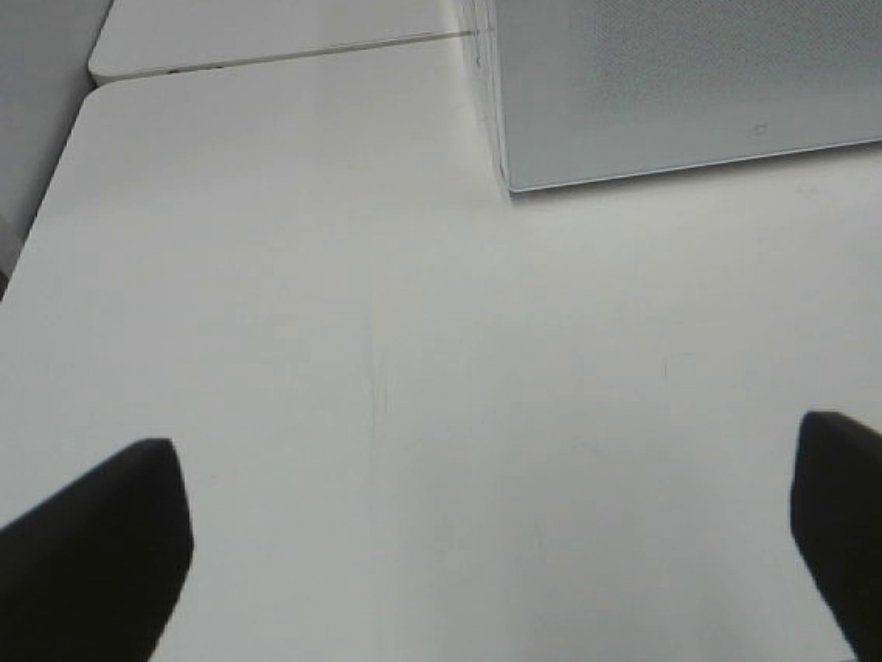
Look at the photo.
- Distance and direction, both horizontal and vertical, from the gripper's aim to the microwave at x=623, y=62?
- right 0.083 m, up 0.037 m
